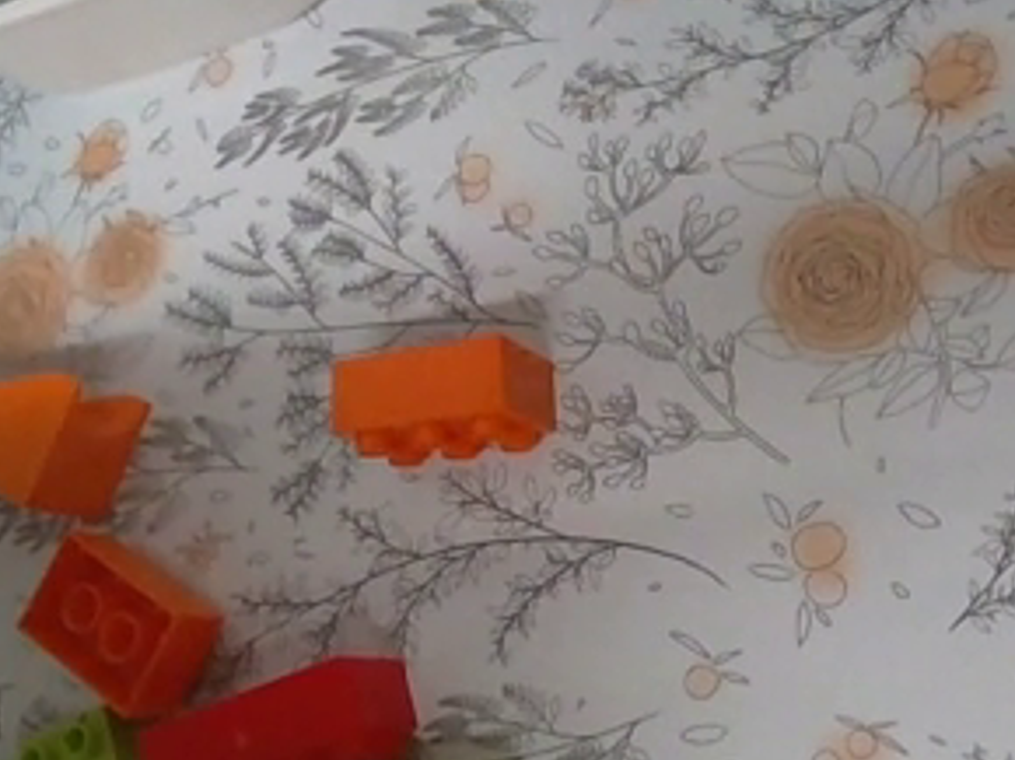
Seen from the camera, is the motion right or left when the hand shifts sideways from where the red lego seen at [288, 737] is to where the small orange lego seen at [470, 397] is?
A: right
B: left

A: right

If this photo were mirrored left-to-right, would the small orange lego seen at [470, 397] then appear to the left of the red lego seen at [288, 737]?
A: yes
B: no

A: yes

